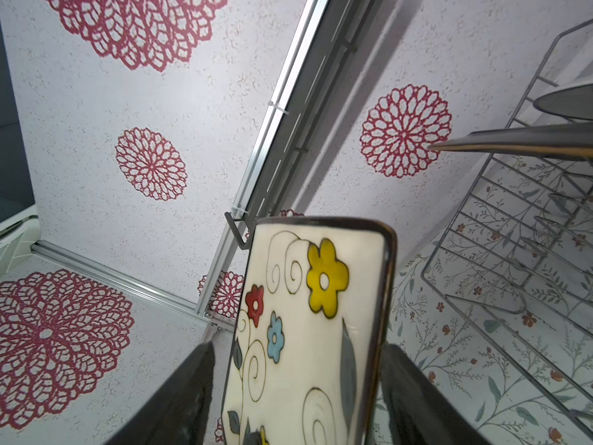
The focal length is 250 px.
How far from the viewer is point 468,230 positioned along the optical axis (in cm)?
46.0

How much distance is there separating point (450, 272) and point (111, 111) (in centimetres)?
74.9

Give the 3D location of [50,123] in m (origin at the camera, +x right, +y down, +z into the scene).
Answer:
(-0.550, -0.209, 0.556)

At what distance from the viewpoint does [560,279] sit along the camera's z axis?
0.989 feet

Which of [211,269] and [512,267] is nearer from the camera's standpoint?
[512,267]

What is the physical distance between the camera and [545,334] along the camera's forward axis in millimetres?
296

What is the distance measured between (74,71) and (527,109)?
0.862 metres

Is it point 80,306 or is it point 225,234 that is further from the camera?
point 80,306

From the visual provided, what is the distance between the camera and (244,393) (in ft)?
0.818

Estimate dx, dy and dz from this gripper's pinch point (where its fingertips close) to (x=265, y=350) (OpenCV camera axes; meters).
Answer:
(-0.028, 0.060, 0.132)

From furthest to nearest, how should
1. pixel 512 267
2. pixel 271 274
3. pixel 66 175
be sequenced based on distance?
1. pixel 66 175
2. pixel 512 267
3. pixel 271 274

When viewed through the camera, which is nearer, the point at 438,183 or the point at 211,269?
the point at 438,183

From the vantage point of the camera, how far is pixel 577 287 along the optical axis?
0.284m

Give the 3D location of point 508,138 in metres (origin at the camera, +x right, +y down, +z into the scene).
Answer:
(0.159, -0.059, 0.183)

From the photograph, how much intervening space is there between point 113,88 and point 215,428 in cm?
79.9

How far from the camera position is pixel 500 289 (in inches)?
14.35

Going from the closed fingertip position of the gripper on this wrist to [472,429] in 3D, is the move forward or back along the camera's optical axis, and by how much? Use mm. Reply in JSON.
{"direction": "back", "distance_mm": 37}

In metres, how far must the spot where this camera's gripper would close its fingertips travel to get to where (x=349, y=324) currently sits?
0.049

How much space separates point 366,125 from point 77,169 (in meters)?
0.693

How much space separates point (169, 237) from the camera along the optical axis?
698 mm

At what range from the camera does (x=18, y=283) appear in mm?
691

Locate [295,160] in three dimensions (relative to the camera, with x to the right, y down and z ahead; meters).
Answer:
(-0.001, -0.100, 0.427)

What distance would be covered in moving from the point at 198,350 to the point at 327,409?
0.302ft

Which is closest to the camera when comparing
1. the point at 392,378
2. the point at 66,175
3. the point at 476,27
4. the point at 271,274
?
the point at 392,378

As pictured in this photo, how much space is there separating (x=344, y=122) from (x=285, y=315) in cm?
39.9

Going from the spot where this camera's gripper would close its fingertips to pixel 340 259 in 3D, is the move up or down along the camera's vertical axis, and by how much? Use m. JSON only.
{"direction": "up", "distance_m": 0.028}

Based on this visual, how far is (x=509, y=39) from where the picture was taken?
39.4 centimetres
